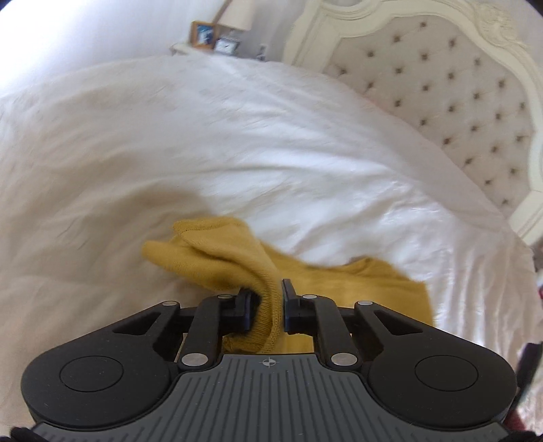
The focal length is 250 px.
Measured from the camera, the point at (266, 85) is 26.0 inches away.
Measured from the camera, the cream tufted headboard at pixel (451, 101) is 34.3 inches away.
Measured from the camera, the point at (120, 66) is 16.7 inches away.
